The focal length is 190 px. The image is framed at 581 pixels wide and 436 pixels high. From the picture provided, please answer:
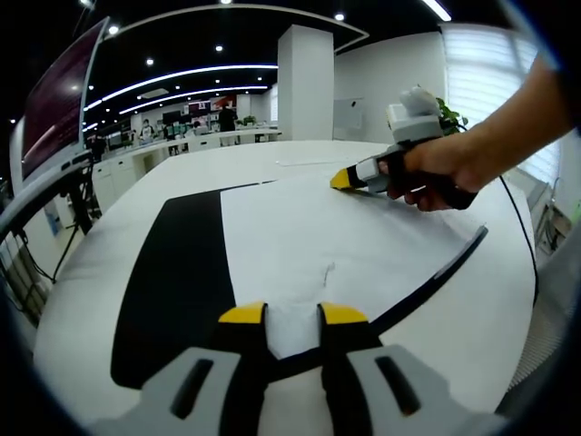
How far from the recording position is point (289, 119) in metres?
2.597

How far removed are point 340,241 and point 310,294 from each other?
0.236ft

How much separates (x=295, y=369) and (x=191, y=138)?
100.94 inches

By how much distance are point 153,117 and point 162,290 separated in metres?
7.576

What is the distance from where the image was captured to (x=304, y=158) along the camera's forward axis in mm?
572

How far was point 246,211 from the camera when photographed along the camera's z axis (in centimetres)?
25.0

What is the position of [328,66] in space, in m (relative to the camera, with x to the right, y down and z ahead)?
(0.557, -2.382, 2.285)

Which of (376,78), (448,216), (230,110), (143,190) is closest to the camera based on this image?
(448,216)

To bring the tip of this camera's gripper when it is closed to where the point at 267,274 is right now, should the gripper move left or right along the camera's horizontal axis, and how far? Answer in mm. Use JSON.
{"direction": "left", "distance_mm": 24}

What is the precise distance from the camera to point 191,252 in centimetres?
17.4

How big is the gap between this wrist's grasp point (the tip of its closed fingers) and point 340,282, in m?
0.040

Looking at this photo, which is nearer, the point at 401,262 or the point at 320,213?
the point at 401,262

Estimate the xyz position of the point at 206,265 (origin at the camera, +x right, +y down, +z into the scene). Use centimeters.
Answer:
(-7.9, 4.4, 15.8)

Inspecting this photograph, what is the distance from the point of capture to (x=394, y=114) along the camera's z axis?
0.180 meters

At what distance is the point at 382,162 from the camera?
204 millimetres

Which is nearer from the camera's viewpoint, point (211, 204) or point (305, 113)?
point (211, 204)

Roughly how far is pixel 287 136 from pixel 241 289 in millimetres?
2931

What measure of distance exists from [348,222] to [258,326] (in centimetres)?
16.0

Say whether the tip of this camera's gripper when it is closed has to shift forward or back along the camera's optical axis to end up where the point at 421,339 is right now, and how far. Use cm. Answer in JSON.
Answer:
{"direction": "back", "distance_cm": 2.8}

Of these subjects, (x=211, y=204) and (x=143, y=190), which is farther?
(x=143, y=190)

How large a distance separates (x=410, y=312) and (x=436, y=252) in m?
0.079

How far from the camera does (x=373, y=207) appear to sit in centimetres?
24.3

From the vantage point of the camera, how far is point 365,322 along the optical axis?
0.082 meters

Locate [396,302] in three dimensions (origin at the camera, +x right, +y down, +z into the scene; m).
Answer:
(0.075, 0.061, 0.113)

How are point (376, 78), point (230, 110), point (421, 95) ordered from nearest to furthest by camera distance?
point (421, 95) → point (376, 78) → point (230, 110)

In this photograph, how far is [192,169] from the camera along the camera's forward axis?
50.4 cm

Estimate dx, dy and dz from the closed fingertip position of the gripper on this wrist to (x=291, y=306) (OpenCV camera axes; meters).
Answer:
(-0.004, 0.002, 0.005)
